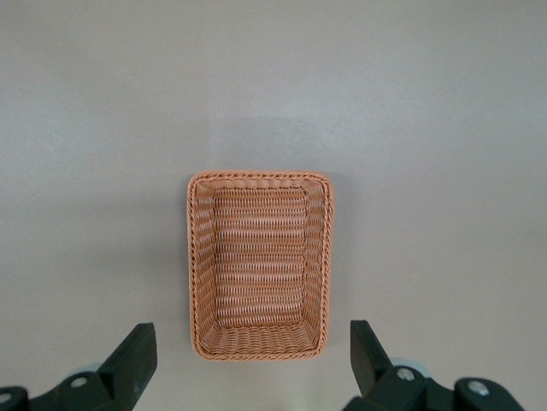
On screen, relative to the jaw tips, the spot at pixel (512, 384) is lower.
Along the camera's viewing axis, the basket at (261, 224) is 61 centimeters out.
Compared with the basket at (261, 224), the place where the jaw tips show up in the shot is lower.
